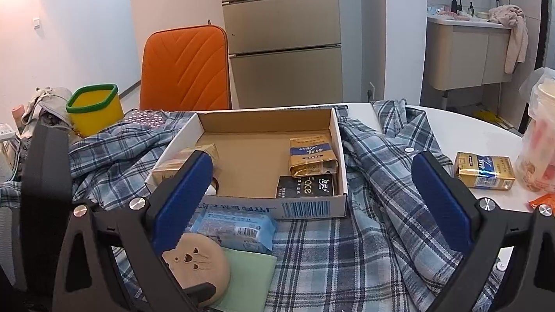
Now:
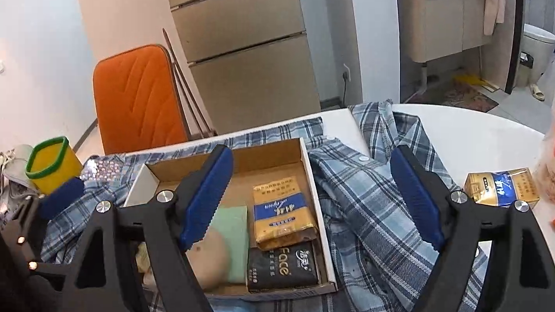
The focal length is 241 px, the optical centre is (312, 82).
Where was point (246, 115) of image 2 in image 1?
hidden
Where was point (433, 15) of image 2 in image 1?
[458, 47]
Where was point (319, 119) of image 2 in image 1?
[345, 106]
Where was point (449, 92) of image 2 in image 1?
hidden
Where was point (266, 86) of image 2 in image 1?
[297, 88]
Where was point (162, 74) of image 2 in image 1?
[218, 52]
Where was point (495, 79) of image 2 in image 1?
[510, 118]
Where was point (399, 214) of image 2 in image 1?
[399, 165]
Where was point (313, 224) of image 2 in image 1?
[336, 159]
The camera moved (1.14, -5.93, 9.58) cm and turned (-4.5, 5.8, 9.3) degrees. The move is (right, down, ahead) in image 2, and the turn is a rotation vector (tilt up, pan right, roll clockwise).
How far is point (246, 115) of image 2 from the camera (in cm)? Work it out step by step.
In image 1: hidden, so can't triangulate
Depth by eye ~ 107.0 cm
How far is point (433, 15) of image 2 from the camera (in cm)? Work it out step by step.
In image 1: (458, 47)
Lens distortion: too large to triangulate
Depth by eye ~ 115.3 cm
